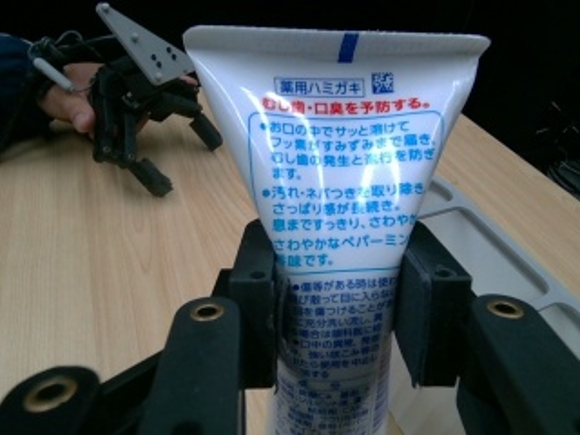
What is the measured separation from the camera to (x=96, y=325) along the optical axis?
29.1 cm

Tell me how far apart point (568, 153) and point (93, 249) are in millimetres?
2007

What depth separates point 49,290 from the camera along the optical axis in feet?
1.017

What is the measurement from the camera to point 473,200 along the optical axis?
43.9 cm

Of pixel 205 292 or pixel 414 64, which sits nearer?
pixel 414 64

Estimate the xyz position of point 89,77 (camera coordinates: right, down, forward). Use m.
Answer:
(-0.191, -0.135, 0.380)

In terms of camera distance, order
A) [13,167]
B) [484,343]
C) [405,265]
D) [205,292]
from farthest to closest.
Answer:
[13,167]
[205,292]
[405,265]
[484,343]

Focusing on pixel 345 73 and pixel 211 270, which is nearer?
pixel 345 73

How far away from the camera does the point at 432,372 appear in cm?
7.6

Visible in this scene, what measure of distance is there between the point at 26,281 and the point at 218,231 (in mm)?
157

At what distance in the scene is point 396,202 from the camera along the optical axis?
0.081 metres

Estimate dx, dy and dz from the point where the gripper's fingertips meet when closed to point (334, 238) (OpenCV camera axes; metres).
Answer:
(-0.003, -0.002, -0.032)

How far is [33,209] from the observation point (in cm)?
37.4

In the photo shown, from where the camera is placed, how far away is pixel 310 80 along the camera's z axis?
76mm

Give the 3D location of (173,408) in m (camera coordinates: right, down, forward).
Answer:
(-0.014, 0.024, 0.049)

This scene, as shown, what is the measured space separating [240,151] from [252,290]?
28mm

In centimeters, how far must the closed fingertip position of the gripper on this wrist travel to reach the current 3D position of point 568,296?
16.7

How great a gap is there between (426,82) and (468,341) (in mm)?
50

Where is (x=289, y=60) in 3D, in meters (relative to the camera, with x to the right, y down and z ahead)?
(0.000, -0.030, 0.075)

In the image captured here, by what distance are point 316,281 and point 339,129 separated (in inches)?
1.23

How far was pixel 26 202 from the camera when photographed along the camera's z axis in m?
0.380

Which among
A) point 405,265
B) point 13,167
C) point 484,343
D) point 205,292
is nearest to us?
point 484,343

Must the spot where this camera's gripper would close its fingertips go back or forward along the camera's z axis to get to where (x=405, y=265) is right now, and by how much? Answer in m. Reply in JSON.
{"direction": "back", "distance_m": 0.030}

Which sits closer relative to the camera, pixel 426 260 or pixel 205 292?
pixel 426 260

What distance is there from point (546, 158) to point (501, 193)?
153.6 centimetres

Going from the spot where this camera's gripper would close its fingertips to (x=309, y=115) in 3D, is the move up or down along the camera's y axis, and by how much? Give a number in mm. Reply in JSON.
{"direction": "up", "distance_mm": 26}

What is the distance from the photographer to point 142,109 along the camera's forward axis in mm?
395
